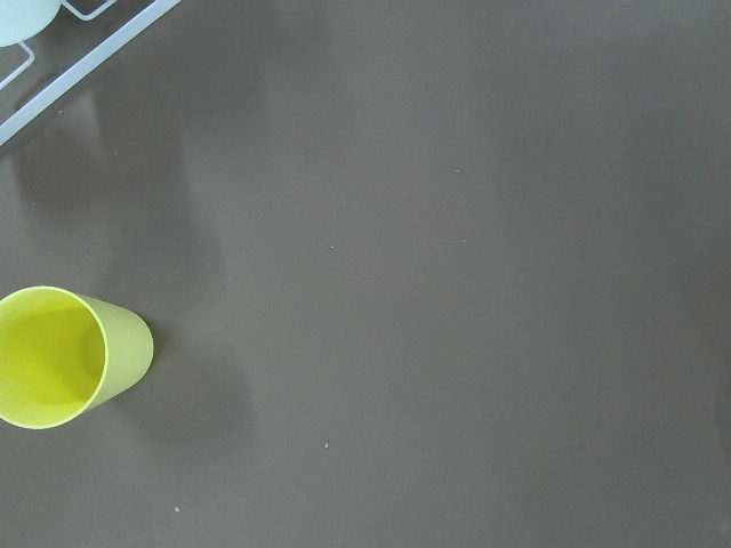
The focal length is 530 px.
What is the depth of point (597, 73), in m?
0.36
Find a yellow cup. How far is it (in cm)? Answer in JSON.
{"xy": [64, 356], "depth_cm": 33.3}
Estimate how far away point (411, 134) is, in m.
0.36
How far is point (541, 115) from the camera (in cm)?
36.3
